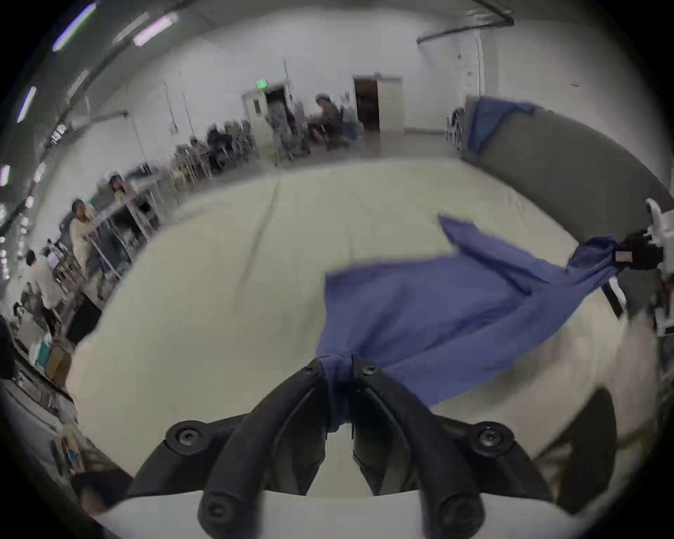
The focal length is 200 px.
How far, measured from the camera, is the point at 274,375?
0.292m

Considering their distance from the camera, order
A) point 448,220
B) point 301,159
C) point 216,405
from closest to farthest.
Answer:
point 216,405 → point 448,220 → point 301,159

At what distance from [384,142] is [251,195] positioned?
4.635 meters

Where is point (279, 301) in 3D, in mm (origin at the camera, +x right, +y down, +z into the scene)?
(-121, 66, 403)

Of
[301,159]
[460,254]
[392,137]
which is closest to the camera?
[460,254]

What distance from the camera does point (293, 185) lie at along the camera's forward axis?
2.944ft

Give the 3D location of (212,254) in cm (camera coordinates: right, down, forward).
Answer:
(-39.5, -4.8, 55.5)

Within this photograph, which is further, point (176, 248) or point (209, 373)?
point (176, 248)

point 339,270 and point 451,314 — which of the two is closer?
point 451,314

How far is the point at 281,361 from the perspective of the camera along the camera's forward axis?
1.016ft

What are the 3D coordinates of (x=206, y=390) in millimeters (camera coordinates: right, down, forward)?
(-238, 219, 269)

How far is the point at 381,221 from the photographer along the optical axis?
0.585 meters

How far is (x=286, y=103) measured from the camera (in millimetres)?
4643

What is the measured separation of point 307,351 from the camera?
0.320 m

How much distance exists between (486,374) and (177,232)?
113.9cm

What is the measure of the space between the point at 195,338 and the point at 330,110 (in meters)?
4.269

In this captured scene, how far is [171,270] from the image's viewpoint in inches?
20.83

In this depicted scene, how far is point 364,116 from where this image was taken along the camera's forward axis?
5.312 meters

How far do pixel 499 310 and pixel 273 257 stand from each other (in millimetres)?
522

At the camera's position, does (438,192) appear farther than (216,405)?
Yes

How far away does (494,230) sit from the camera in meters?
0.511

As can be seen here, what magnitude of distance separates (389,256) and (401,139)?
567.0cm

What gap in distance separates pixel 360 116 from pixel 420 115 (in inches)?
87.07
